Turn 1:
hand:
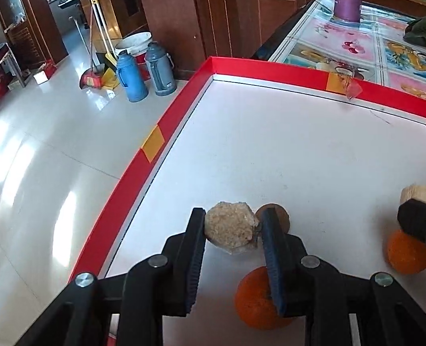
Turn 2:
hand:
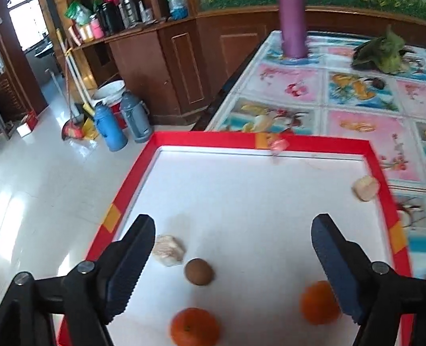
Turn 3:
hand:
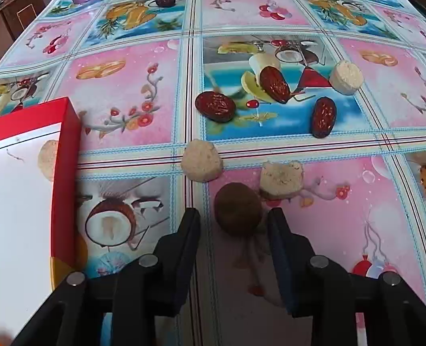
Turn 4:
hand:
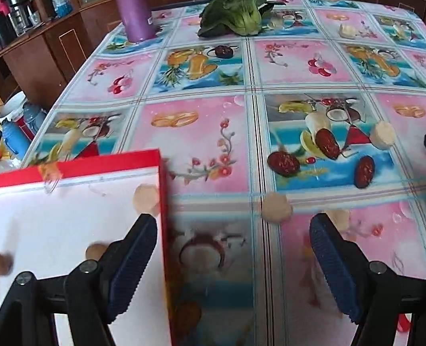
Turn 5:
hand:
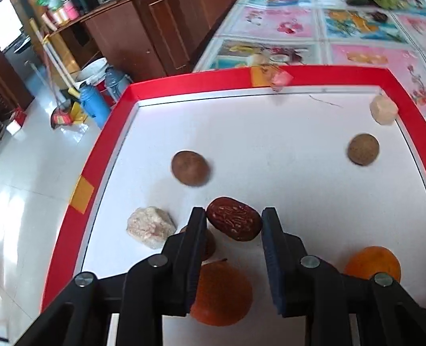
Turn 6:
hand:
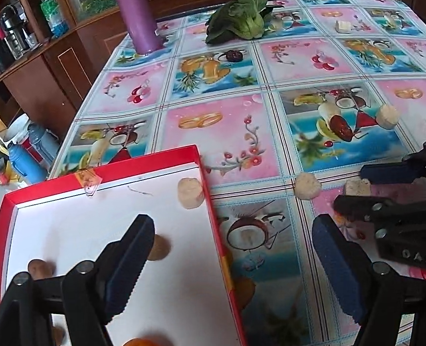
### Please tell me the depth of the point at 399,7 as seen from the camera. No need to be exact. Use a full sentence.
The point at 399,7 lies at roughly 39 cm from the camera.

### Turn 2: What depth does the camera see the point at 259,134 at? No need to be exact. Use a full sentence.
The point at 259,134 appears at a camera distance of 27 cm.

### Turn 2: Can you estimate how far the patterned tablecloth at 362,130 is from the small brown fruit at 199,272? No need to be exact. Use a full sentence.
The 3D distance between the small brown fruit at 199,272 and the patterned tablecloth at 362,130 comes to 28 cm.

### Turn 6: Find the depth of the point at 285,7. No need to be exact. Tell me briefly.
The depth of the point at 285,7 is 45 cm.

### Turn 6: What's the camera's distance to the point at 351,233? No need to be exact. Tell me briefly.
The point at 351,233 is at a depth of 17 cm.

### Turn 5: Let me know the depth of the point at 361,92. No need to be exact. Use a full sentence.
By my estimate, the point at 361,92 is 19 cm from the camera.

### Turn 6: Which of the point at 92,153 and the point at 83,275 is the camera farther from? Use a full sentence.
Between the point at 83,275 and the point at 92,153, the one that lies farther from the camera is the point at 92,153.

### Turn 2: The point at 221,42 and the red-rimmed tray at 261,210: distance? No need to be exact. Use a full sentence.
The estimated distance from the red-rimmed tray at 261,210 to the point at 221,42 is 136 cm.

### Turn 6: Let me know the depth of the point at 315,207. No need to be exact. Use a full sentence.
The camera sees the point at 315,207 at a depth of 20 cm.

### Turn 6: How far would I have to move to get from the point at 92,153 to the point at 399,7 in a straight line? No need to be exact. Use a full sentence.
The point at 92,153 and the point at 399,7 sit about 77 cm from each other.

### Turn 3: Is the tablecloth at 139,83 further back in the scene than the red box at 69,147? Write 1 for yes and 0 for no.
1

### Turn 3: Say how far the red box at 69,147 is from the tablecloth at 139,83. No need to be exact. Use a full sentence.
The real-world distance between the red box at 69,147 and the tablecloth at 139,83 is approximately 8 cm.

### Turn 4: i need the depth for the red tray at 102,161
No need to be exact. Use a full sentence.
By my estimate, the red tray at 102,161 is 21 cm from the camera.

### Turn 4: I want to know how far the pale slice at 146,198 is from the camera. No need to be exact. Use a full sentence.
The distance between the lens and the pale slice at 146,198 is 19 cm.

